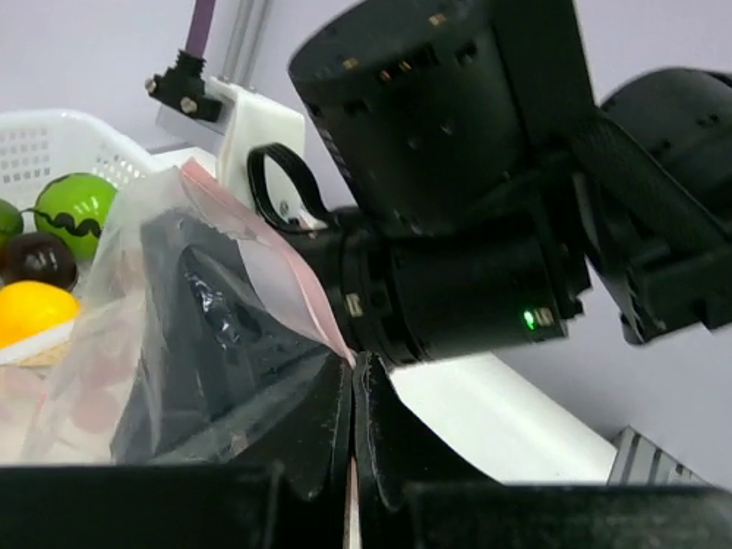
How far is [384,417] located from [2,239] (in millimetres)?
507

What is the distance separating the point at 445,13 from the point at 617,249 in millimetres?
82

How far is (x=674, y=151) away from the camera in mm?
168

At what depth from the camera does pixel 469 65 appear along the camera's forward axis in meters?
0.13

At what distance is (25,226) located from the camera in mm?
566

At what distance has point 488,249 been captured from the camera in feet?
0.57

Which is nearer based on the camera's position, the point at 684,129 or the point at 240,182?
the point at 684,129

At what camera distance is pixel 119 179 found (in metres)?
0.58

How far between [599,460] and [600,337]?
144 mm

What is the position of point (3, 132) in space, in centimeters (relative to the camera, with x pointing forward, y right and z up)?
(53.2, -34.3, 13.4)

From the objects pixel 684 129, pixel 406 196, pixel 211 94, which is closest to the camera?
pixel 406 196

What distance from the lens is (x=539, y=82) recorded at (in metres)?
0.14

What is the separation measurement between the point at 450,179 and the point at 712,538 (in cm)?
12.2

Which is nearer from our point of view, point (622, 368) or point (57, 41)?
point (57, 41)

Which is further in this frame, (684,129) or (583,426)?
(583,426)

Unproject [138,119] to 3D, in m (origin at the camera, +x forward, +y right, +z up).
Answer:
(0.751, -0.301, 0.205)

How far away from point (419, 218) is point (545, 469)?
1.763 ft

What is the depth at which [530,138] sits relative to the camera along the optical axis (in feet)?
0.50

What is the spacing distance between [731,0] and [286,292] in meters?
0.57

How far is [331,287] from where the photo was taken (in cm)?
19.6

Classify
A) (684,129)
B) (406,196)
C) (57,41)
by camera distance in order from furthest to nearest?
(57,41)
(684,129)
(406,196)

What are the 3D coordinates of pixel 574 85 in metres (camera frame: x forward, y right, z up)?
(0.147, 0.053, 0.048)

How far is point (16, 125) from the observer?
0.54 meters
